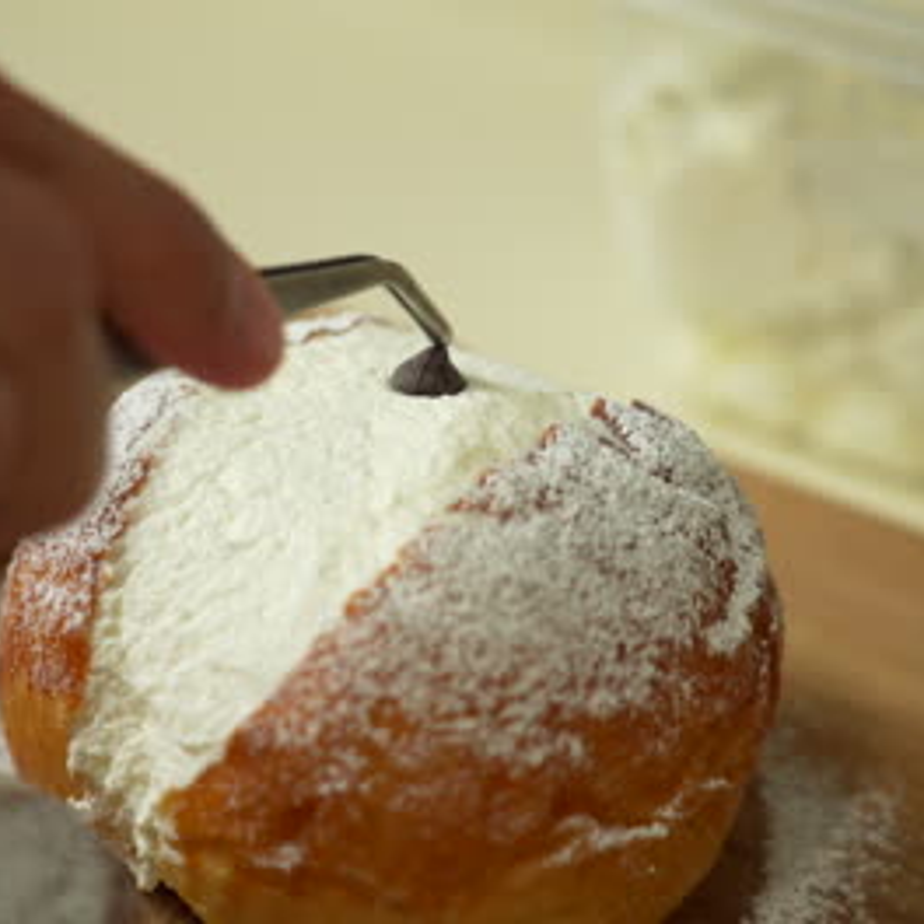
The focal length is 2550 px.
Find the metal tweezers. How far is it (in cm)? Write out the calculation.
Location: (313, 295)
Endpoints: (110, 344), (414, 281)
Size in pixels = sqrt((414 - 110)^2 + (344 - 281)^2) = 310 px
Actual size ≈ 3.4 cm
Depth = focal length * actual size / size in pixels = 2550 * 3.4 / 310 = 28.0 cm
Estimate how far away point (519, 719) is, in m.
0.270
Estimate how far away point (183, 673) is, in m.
0.279
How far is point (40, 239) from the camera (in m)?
0.218
